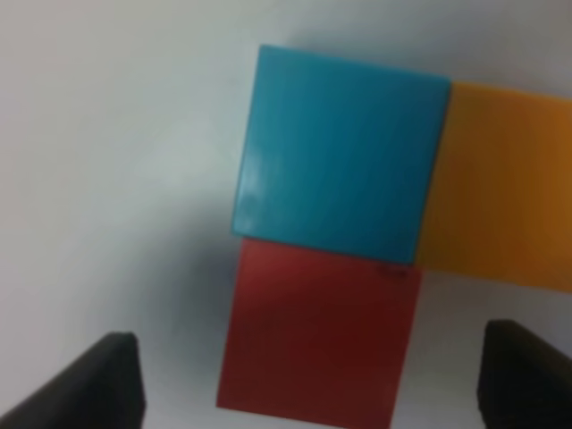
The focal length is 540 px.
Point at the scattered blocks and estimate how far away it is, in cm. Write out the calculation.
Pixel: (344, 260)
Edge pixels: (230, 322), (406, 352)
Apparent size = √((406 − 230)² + (352 − 322)²) = 179 px
Real size ≈ 4.0 cm
Depth = focal length × real size / apparent size = 540 × 4.0 / 179 = 12.1 cm
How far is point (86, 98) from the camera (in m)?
0.157
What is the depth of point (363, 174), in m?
0.117
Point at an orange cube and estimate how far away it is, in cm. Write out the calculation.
Pixel: (509, 188)
Edge pixels: (493, 279), (523, 92)
Apparent size = √((523 − 493)² + (279 − 92)²) = 189 px
Real size ≈ 4.1 cm
Depth = focal length × real size / apparent size = 540 × 4.1 / 189 = 11.7 cm
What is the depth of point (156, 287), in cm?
16.4
